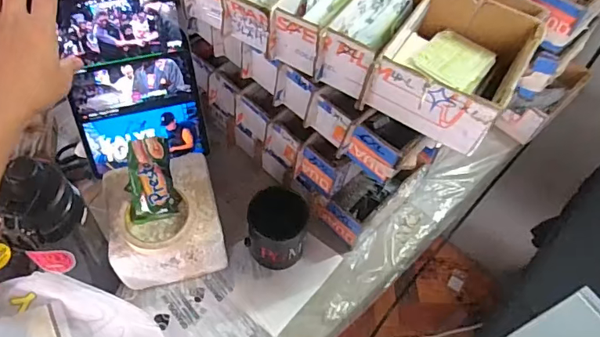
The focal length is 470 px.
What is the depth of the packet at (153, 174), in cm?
57.2
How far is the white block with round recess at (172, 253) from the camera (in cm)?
64.0
